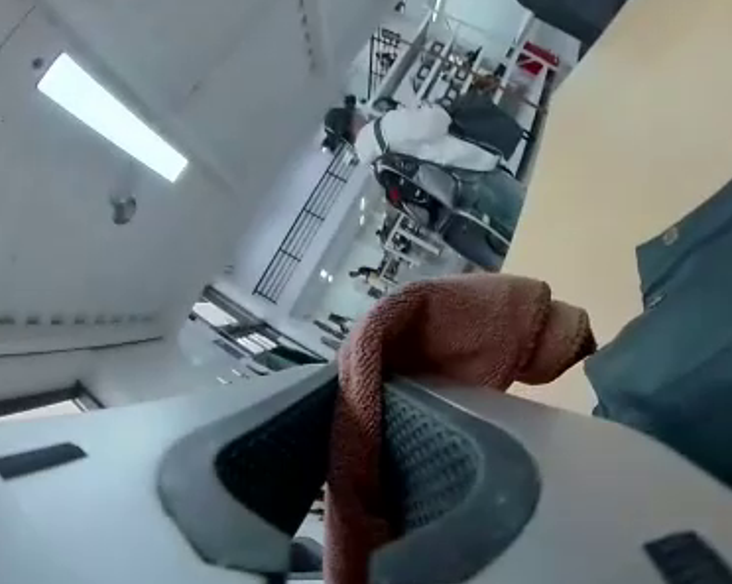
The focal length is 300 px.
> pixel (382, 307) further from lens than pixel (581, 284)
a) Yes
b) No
b)
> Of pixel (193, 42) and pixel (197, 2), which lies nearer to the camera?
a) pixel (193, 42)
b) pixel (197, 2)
b)
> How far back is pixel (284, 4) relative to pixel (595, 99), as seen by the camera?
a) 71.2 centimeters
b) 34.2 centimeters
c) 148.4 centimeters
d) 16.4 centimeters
c)
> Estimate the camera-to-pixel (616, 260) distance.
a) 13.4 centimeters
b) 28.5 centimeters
b)
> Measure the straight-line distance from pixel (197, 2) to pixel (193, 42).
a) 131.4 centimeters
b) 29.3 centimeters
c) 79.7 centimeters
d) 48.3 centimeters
b)
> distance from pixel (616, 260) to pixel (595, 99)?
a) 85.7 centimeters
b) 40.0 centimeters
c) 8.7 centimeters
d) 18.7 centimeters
b)
